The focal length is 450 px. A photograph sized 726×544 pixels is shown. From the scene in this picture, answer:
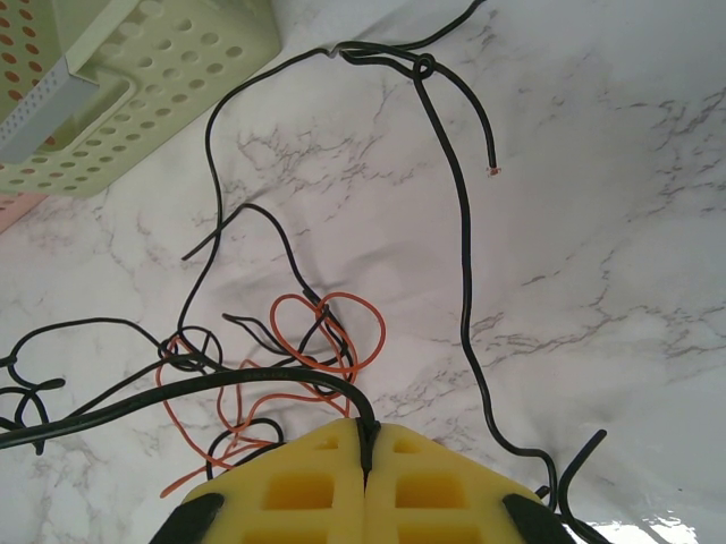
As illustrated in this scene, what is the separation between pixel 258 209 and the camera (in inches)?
9.28

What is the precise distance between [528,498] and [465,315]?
0.405 ft

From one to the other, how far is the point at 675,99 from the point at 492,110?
6.2cm

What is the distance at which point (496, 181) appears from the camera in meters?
0.180

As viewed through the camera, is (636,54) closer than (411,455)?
No

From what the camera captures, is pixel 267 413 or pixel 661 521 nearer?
pixel 661 521

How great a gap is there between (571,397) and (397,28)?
0.173 m

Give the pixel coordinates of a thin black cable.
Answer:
(227, 376)

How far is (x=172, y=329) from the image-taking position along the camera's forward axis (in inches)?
10.98

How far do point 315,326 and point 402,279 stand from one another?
5.1 cm

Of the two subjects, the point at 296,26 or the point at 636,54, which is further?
the point at 296,26

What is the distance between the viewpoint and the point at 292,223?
23.2 cm

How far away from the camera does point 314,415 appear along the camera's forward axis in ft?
0.737

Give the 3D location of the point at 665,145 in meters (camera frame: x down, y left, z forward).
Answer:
(-0.044, -0.103, 0.151)

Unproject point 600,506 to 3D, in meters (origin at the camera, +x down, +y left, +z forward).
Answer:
(0.083, -0.086, 0.160)

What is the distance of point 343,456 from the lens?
0.075 meters

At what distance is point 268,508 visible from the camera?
65 millimetres

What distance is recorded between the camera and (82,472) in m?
0.331
